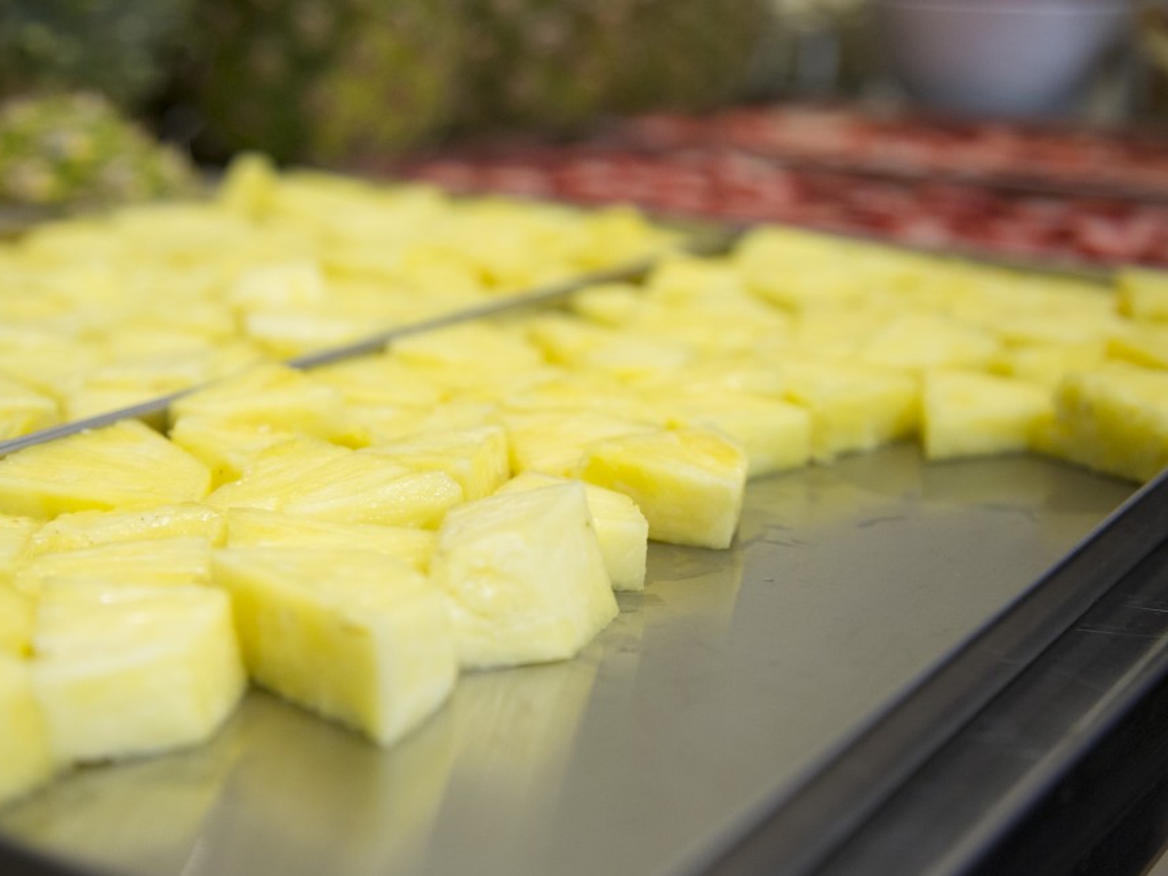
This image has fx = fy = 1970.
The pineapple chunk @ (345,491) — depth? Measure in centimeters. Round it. 32 centimeters
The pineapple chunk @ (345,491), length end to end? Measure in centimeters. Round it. 4 centimeters
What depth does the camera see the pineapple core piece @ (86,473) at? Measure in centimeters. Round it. 33 centimeters
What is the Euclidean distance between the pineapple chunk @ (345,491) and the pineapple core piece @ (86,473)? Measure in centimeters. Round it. 4 centimeters
